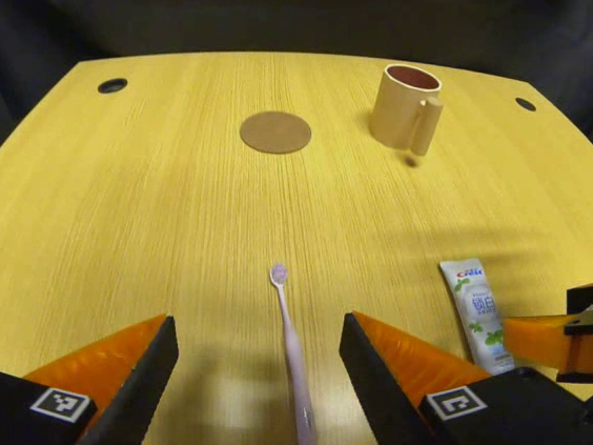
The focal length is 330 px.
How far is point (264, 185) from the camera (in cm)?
30.7
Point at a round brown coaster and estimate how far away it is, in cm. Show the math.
Position in the image: (273, 132)
Edge pixels: (240, 132), (310, 132)
Apparent size = 310 - 240 = 70 px
Physical size ~ 8.0 cm
Distance from the camera = focal length * physical size / apparent size = 330 * 8.0 / 70 = 37.7 cm
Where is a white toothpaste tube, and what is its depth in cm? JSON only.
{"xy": [465, 277], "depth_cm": 21.5}
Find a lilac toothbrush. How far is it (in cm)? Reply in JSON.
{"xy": [279, 282], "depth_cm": 22.9}
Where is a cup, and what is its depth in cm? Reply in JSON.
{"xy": [409, 105], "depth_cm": 31.1}
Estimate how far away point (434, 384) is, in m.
0.078
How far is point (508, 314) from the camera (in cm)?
19.8
